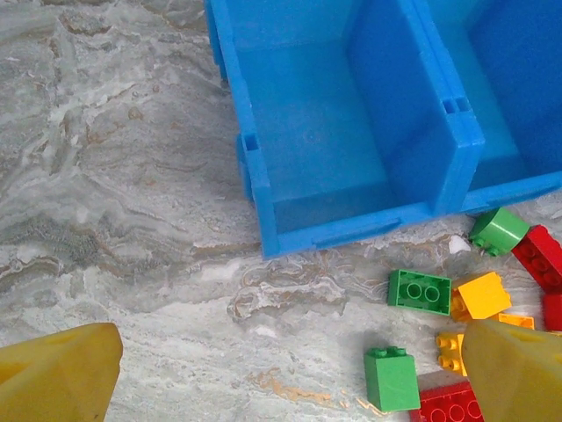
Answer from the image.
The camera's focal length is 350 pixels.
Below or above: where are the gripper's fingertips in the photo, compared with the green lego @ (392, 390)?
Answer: above
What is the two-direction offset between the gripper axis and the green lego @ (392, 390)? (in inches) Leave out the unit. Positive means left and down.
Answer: -3.2, 6.6
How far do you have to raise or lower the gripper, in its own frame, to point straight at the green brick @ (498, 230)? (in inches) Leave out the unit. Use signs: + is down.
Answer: 3.1
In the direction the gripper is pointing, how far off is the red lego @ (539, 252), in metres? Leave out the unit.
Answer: 0.196
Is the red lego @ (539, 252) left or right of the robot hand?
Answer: right
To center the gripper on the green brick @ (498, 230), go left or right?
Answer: right
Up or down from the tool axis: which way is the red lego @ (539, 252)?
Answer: down
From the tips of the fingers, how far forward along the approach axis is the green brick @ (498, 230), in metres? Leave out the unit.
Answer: 0.208
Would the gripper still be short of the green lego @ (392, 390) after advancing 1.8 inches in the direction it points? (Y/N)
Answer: Y
